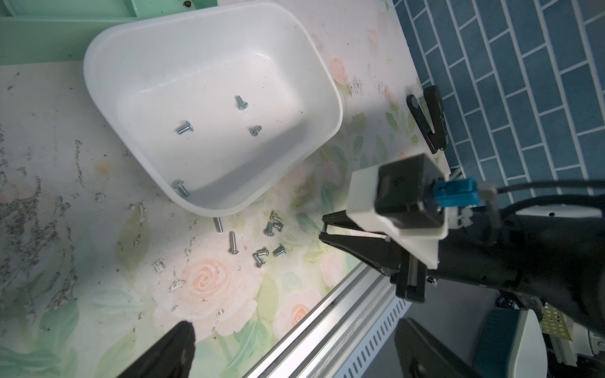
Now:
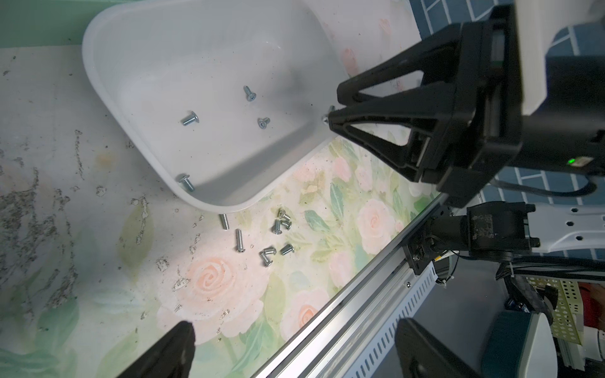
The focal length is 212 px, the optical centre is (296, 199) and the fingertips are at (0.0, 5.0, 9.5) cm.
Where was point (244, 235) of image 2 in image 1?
[237, 238]
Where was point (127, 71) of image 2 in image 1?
[124, 84]
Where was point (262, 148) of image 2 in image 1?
[255, 154]
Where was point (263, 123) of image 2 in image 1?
[255, 130]
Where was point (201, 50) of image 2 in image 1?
[195, 63]
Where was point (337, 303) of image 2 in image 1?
[329, 302]
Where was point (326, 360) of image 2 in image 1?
[318, 358]
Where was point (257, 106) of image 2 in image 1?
[249, 114]
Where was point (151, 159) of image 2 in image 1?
[147, 166]
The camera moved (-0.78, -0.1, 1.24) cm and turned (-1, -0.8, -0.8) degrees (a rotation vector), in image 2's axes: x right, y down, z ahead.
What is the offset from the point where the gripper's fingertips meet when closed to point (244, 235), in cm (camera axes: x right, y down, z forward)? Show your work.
Same point in image 1: (237, 238)
Lens distortion: small
Corrected for the turn = (237, 238) rotated by (1, 0.8, 0.8) degrees = (240, 233)
Parallax in x = 240 − 244 = -4 px, too small to triangulate
Estimated depth ≈ 24.3 cm
Right of the camera ≈ -6.0 cm
Down from the camera ≈ 3.8 cm
Offset = (right, down, depth) − fingertips = (-6.0, 3.8, 24.3) − (0.0, 5.0, 9.5) = (-6.0, -1.2, 14.8) cm
If I closed now, would that point be between the fingertips? no
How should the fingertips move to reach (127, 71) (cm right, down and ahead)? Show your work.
Same point in image 1: (124, 84)
Lens distortion: small
Corrected for the turn = (124, 84) rotated by (1, 0.8, 0.8) degrees = (129, 78)
Parallax in y = 78 − 71 = 7 px, too small to triangulate
Estimated depth ≈ 18.9 cm
Right of the camera ≈ -15.1 cm
Down from the camera ≈ -10.8 cm
Offset = (right, down, depth) − fingertips = (-15.1, -10.8, 18.9) − (0.0, 5.0, 9.5) = (-15.1, -15.8, 9.4) cm
If I closed now, would that point be between the fingertips? no
